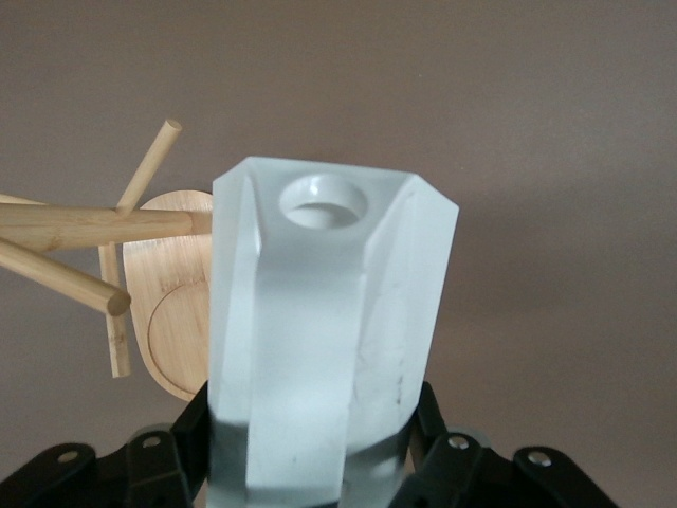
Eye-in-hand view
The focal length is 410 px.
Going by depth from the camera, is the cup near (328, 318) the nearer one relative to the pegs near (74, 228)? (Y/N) Y
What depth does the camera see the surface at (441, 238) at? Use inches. 4.8 in
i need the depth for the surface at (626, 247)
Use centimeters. 42.6 cm
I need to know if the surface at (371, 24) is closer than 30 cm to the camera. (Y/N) N
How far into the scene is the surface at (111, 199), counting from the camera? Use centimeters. 41.1 cm
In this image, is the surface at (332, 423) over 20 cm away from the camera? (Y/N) N
